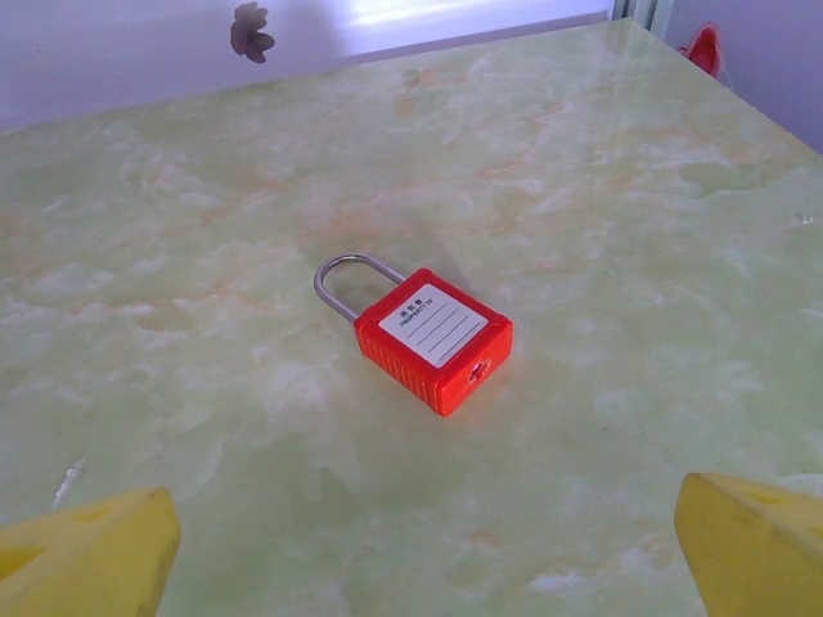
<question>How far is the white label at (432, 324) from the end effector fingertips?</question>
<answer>93 mm</answer>
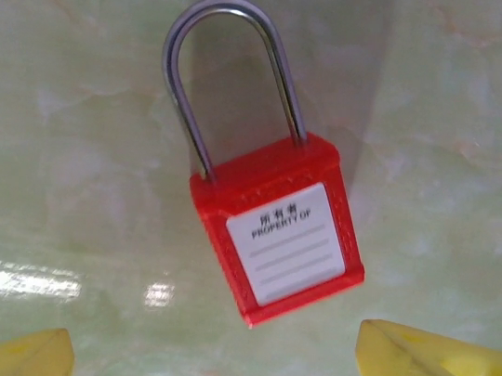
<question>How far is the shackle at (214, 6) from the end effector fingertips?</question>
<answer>83 mm</answer>
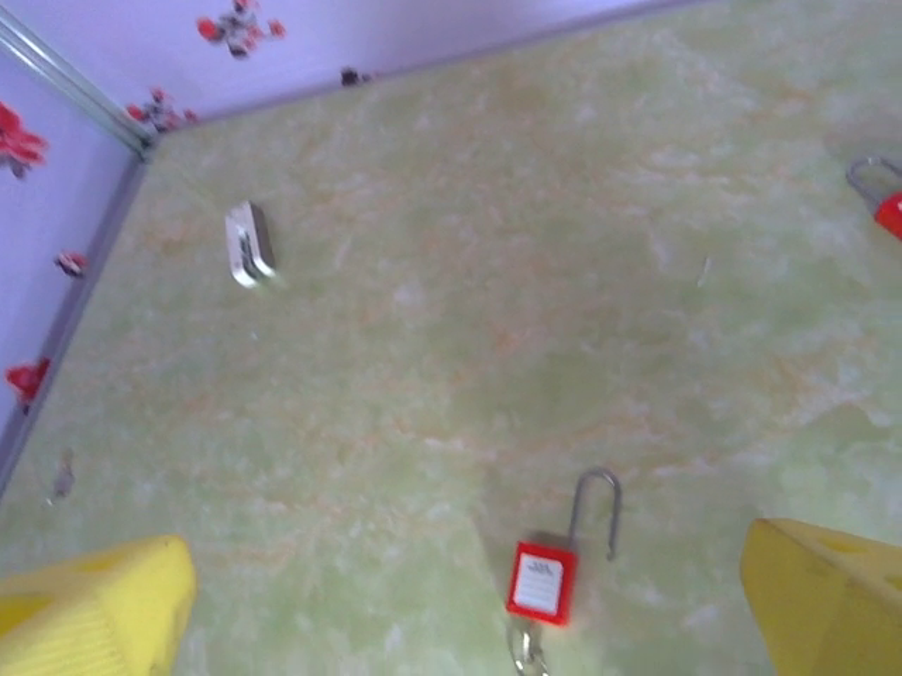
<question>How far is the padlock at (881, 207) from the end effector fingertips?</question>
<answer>429 mm</answer>
